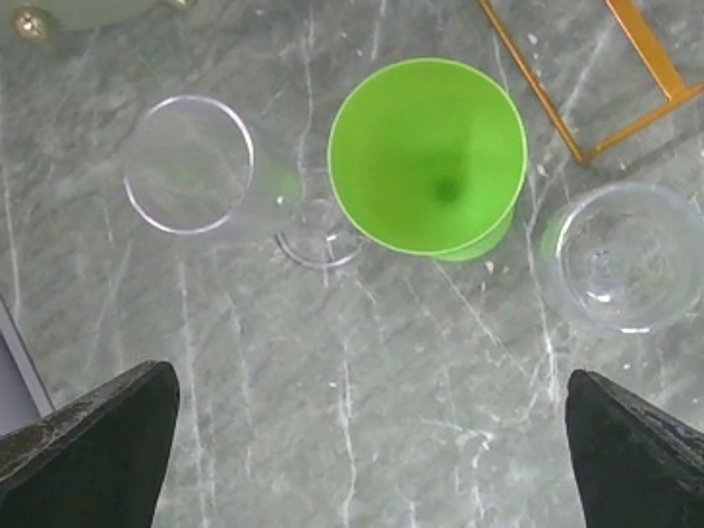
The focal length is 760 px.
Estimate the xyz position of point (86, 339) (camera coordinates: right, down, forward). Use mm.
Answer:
(-184, 53, 529)

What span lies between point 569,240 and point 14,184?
409 millimetres

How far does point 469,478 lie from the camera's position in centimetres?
46.9

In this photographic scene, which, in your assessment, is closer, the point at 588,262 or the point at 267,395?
the point at 588,262

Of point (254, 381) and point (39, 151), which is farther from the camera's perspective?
point (39, 151)

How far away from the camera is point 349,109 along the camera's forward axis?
0.325 metres

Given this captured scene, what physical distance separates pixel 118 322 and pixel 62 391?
65mm

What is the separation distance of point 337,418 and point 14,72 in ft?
1.104

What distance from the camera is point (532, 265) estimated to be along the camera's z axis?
0.467 m

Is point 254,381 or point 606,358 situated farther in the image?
point 254,381

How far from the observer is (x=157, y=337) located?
51.7cm

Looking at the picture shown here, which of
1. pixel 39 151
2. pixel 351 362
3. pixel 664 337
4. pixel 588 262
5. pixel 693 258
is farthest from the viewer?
pixel 39 151

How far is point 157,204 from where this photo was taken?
0.972 ft

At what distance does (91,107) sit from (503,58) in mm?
283

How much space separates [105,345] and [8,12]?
0.222 meters

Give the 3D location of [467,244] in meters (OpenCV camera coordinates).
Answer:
(0.047, -0.008, 0.311)

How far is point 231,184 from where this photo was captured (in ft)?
1.035

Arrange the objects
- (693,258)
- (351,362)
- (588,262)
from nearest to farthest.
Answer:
(693,258) → (588,262) → (351,362)

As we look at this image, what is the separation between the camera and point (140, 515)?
0.431 feet

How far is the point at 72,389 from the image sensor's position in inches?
20.87

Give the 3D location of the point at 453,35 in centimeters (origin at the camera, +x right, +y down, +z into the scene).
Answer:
(6.5, -14.5, 48.3)

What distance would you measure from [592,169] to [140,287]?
12.09 inches

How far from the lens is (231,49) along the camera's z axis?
0.515 meters
